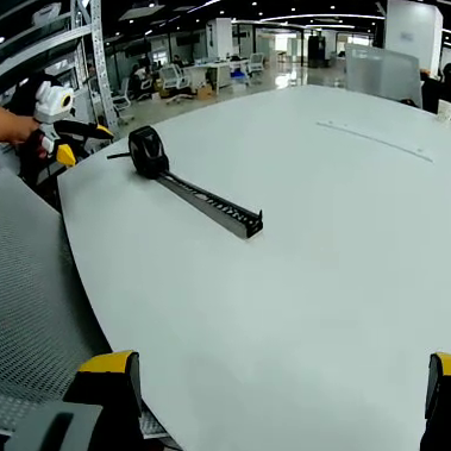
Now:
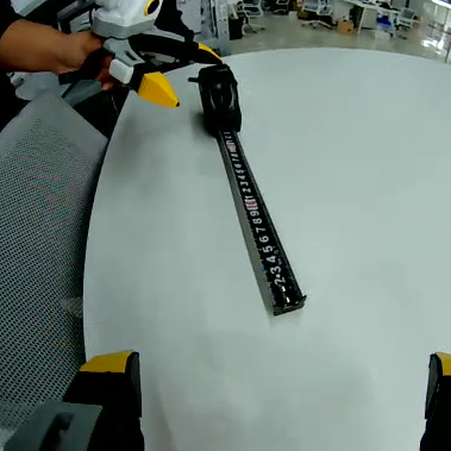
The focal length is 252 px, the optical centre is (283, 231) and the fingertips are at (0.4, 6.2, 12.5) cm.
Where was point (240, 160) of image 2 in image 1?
[189, 186]
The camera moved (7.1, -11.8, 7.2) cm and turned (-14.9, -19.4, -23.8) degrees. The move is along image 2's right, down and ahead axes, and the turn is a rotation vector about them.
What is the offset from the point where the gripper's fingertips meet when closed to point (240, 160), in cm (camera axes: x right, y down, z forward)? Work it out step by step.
In image 1: (189, 186)
Lens distortion: too large to triangulate
Estimated depth ≈ 26.3 cm
Right of the camera ≈ -4.6 cm
Down from the camera ≈ -7.7 cm
From the fingertips = (right, down, depth) - fingertips = (-4.6, -7.7, 26.3) - (0.4, 6.2, 12.5) = (-5.0, -13.9, 13.8) cm
If I closed now, would that point be between the fingertips? no
